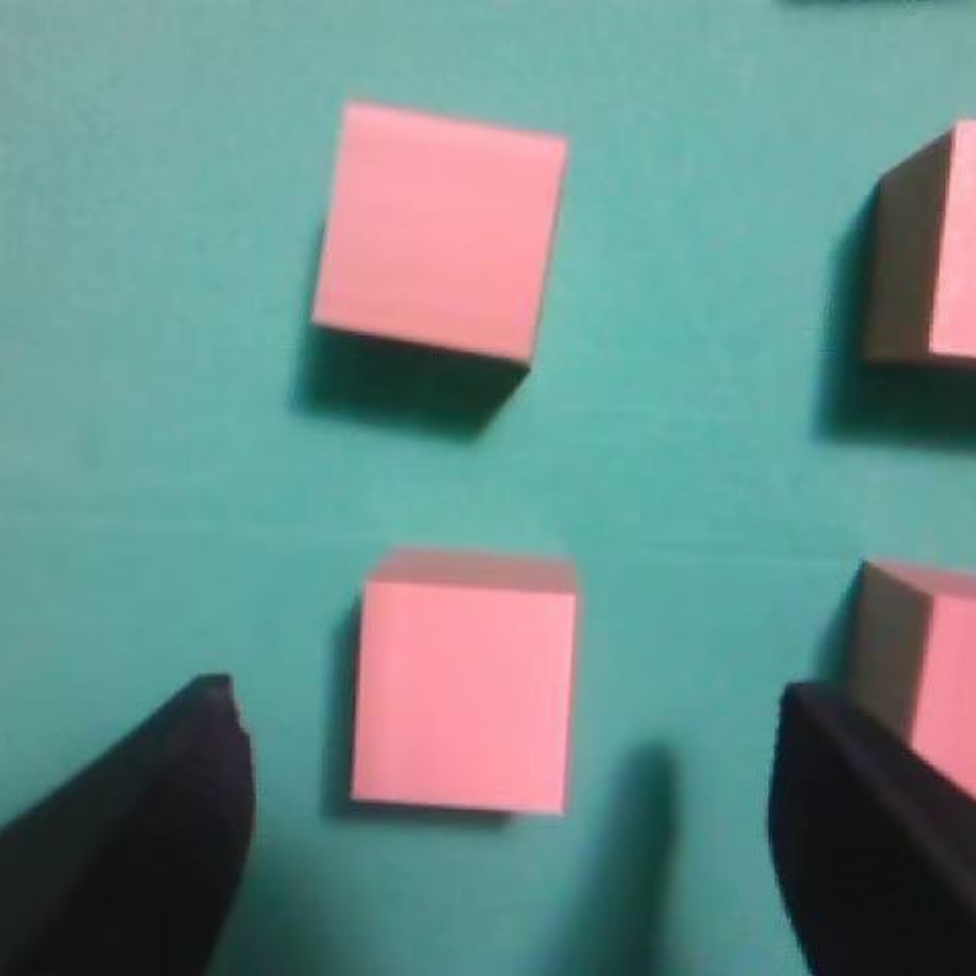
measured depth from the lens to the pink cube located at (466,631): 13.6 cm
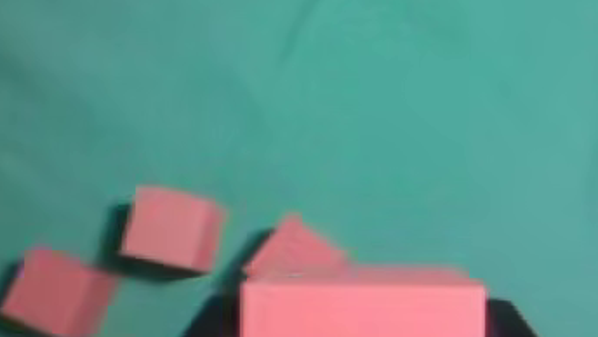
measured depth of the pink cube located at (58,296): 35.6 cm
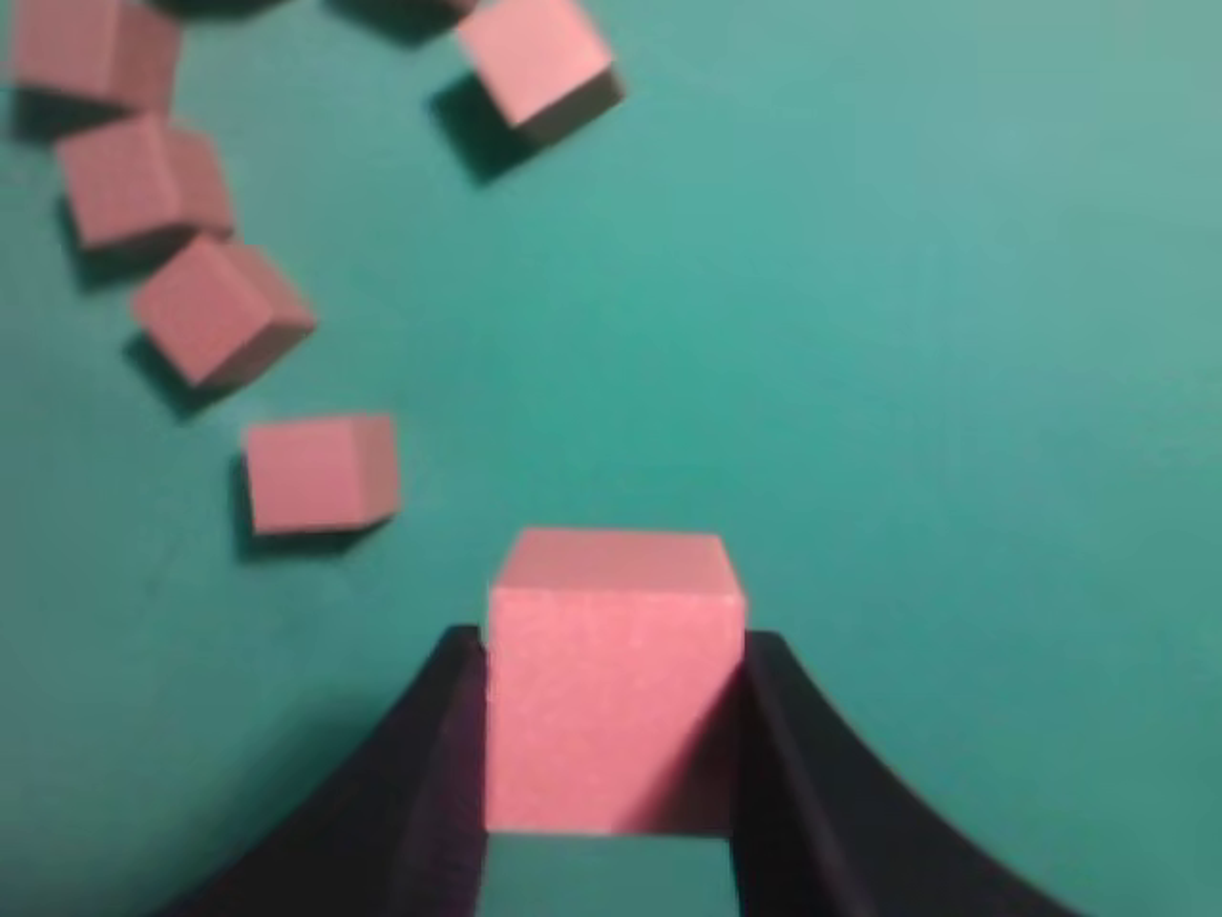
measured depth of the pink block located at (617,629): 10.7 cm
